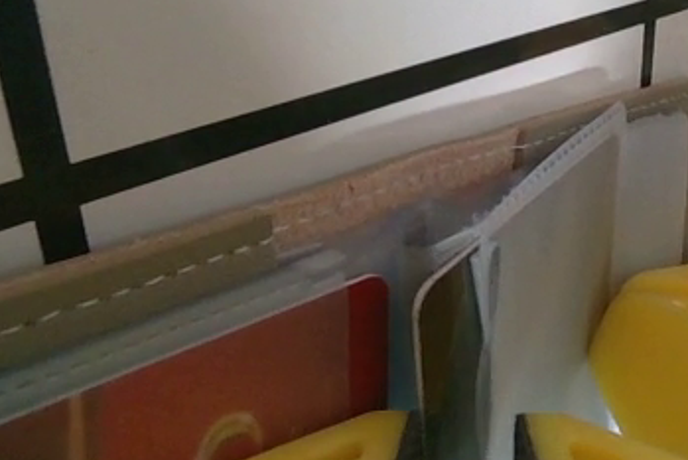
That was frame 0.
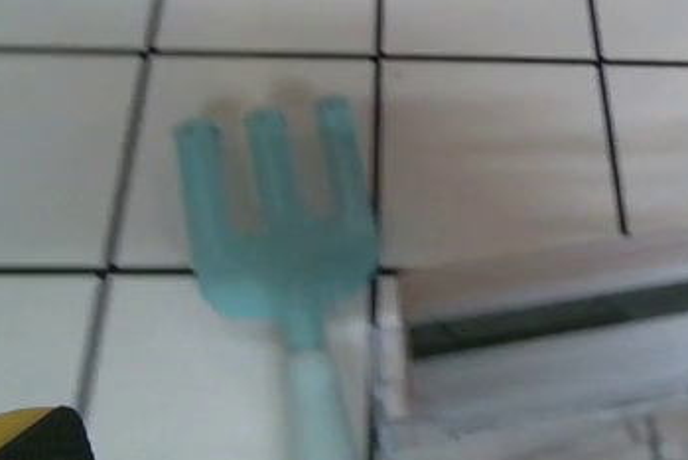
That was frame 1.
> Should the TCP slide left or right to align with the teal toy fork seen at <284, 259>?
left
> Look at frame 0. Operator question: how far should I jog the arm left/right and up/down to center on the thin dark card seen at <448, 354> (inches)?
0.1 left, 0.4 up
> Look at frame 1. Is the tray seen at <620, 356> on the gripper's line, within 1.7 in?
no
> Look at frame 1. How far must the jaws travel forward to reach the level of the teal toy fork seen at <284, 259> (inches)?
6.3
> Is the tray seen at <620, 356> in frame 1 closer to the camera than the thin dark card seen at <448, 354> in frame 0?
no
